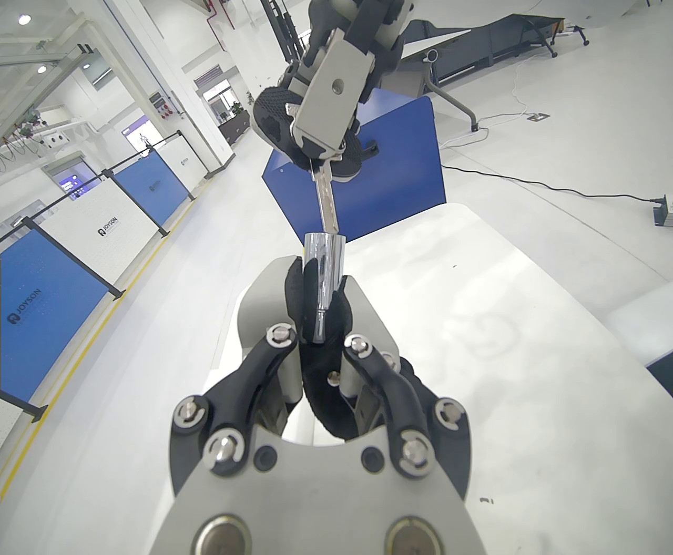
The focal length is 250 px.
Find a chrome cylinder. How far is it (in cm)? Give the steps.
Position in the image: (326, 249)
Opposite edges: (319, 343), (325, 232)
Span in the image = sqrt((325 - 319)**2 + (343 - 232)**2) = 111 px
Physical span ~ 5.2 cm
Depth = focal length * physical span / span in the image = 250 * 5.2 / 111 = 11.7 cm
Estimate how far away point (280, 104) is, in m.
0.122
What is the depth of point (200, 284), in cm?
225.0
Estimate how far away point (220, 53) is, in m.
5.328
